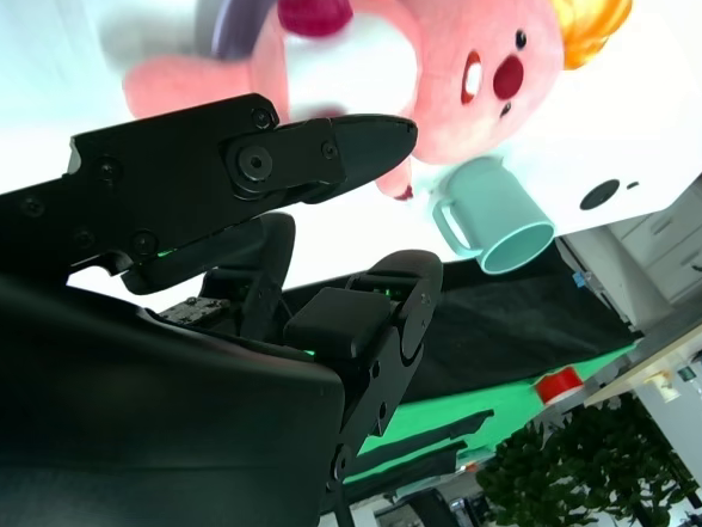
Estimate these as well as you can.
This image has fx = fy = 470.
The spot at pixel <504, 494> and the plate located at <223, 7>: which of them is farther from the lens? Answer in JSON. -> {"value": "spot at pixel <504, 494>"}
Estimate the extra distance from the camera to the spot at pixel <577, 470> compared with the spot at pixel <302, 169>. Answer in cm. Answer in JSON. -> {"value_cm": 392.3}
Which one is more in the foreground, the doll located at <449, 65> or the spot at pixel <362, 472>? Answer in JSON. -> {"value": "doll located at <449, 65>"}
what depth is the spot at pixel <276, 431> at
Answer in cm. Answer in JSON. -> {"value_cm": 7.4}
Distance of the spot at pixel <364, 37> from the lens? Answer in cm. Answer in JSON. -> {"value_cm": 22.2}
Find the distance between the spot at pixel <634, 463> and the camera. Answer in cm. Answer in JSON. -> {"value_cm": 397.9}
